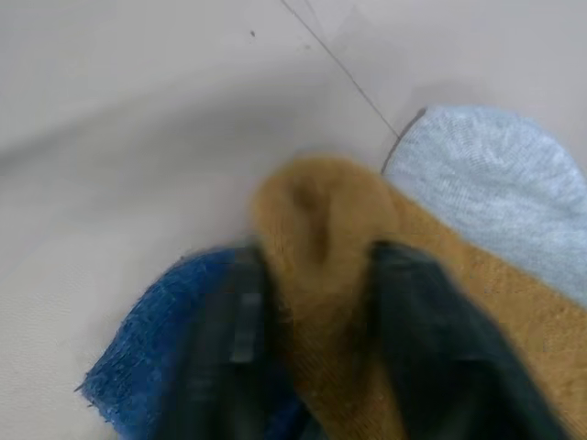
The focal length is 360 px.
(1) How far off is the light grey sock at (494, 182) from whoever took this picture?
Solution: Roughly 13.3 centimetres.
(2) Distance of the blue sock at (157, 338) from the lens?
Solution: Roughly 8.3 centimetres.
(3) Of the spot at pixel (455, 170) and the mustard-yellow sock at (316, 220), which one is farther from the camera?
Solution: The spot at pixel (455, 170).
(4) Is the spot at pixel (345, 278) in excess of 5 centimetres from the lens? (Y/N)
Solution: Y.
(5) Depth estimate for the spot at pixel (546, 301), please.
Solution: Roughly 10.9 centimetres.
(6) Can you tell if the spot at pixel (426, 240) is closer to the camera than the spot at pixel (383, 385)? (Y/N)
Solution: N.
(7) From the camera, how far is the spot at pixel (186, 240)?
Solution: Roughly 11.2 centimetres.
